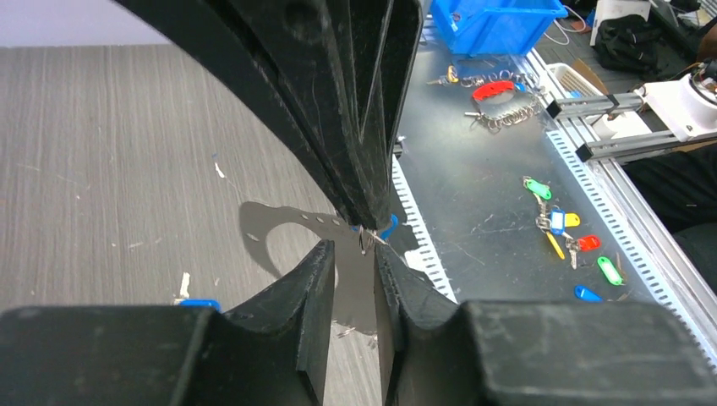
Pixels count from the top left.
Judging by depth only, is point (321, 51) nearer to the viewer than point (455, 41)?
Yes.

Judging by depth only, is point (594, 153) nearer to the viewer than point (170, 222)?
No.

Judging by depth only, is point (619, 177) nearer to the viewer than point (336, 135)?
No.

